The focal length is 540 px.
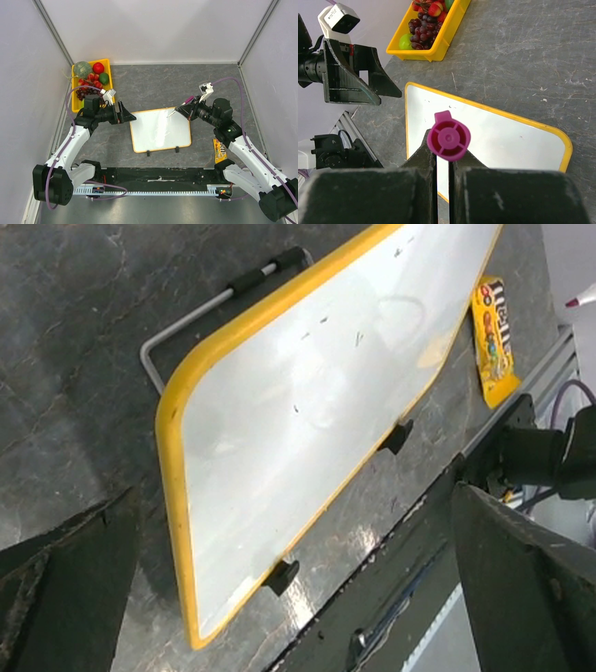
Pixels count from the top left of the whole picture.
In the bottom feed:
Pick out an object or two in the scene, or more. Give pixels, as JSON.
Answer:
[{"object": "bent wire stand", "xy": [190, 319]}]

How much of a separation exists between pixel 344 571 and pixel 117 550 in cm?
30.9

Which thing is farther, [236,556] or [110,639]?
[236,556]

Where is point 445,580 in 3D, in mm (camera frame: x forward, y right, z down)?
(530, 144, 129)

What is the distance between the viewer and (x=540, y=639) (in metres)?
0.093

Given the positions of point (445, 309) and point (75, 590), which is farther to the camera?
point (445, 309)

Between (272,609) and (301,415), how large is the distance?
0.186 m

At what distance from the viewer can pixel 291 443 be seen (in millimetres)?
238

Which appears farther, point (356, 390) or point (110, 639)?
point (356, 390)

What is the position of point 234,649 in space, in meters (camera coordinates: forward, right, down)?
(0.344, -0.040, 0.127)

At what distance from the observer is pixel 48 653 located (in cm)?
9.6

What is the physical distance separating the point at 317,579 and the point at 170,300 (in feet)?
0.730

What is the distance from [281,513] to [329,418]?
5.7 cm

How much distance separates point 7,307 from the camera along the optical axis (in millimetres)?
239

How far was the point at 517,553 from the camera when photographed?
103mm

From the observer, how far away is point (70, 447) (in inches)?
10.36

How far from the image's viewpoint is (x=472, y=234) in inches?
11.76

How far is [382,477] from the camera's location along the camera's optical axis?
45.3 cm
